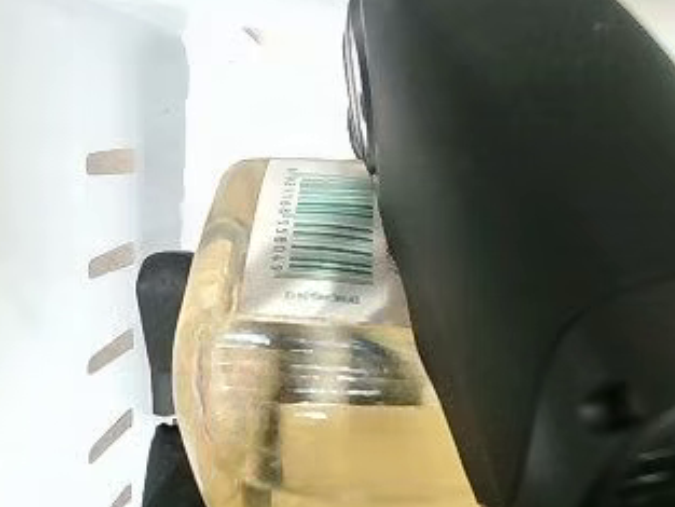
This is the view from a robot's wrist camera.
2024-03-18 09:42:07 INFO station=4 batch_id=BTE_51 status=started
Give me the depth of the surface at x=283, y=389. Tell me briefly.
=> Its depth is about 7.6 cm.
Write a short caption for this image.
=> Gripper reaching into a white basket
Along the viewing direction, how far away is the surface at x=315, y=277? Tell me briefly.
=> It's about 7.7 cm away.
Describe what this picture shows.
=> A clear bottle of pale yellow liquid with a barcode label lies in a white slotted basket, partly hidden by a black gripper.
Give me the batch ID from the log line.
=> The batch ID is BTE_51.
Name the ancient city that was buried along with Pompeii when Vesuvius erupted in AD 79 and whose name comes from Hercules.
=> The city was Herculaneum.
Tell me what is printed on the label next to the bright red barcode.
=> The barcode is green, not red.
